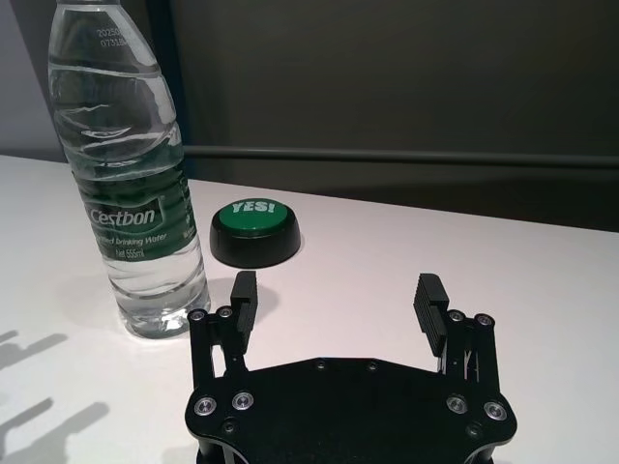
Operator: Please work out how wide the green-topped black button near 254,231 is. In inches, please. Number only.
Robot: 3.2
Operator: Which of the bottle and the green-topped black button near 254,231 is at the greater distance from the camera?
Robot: green-topped black button
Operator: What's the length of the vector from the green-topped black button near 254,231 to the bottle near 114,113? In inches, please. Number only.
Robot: 6.6
